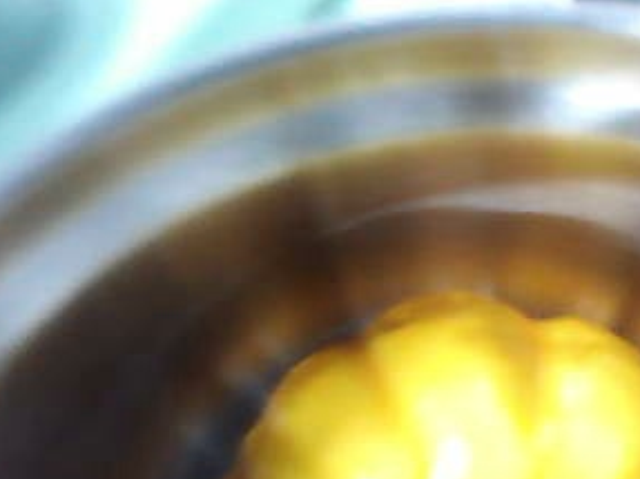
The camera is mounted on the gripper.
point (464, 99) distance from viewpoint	98 mm.
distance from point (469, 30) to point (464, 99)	8 mm.
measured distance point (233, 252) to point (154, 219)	16 mm.
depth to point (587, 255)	131 mm.
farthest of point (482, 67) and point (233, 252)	Point (233, 252).
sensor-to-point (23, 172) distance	92 mm.
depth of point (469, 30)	91 mm.
